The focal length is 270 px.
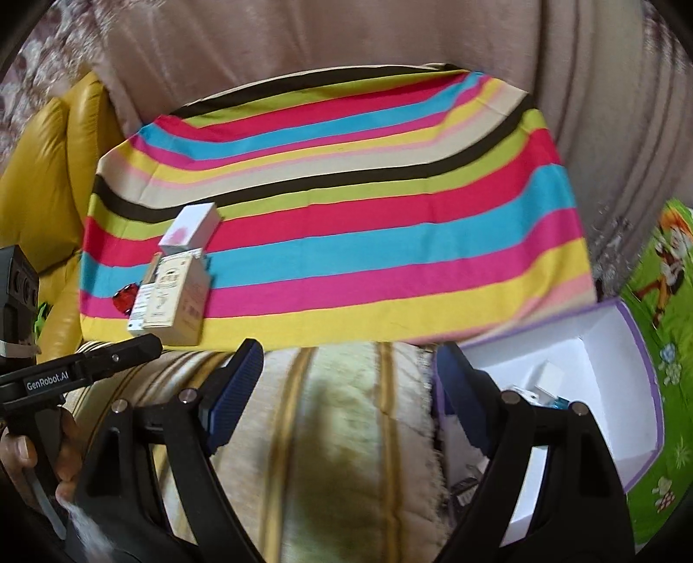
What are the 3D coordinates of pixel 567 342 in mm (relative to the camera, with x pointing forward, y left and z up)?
(300, -338, -112)

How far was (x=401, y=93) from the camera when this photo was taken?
0.539 metres

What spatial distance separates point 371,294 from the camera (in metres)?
0.277

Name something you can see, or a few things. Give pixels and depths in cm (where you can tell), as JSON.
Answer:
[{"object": "white purple-edged box", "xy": [607, 346]}, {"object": "cartons", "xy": [171, 295], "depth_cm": 23.8}, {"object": "yellow leather seat", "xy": [47, 173]}, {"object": "green cartoon mat", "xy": [667, 303]}]

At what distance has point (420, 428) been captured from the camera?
16.3 centimetres

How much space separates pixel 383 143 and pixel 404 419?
0.482m

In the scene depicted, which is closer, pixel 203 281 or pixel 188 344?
pixel 188 344

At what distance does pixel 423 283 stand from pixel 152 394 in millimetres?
284

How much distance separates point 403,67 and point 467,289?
569mm

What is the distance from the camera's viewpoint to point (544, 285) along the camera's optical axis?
0.725 feet

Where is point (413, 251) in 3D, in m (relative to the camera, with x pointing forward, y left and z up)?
(0.307, -0.074, 0.022)

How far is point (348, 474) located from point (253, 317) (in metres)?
0.199

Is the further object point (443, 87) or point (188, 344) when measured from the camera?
point (443, 87)

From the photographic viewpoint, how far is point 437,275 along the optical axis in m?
0.283

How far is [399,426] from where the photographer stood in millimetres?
153

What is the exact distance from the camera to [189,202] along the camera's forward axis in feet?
1.457

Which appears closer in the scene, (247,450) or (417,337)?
(247,450)

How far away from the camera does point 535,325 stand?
228 mm
